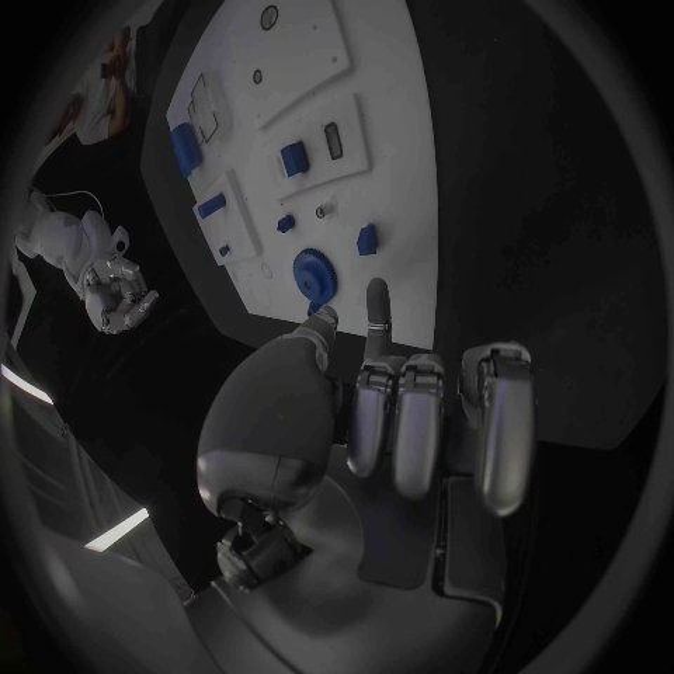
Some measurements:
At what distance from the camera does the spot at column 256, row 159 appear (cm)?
17.2 cm
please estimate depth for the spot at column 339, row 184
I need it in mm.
155 mm
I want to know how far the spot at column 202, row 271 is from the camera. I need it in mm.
441 mm
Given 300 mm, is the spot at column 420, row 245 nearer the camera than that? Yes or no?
Yes
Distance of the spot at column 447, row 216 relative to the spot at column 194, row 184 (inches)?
15.5 in
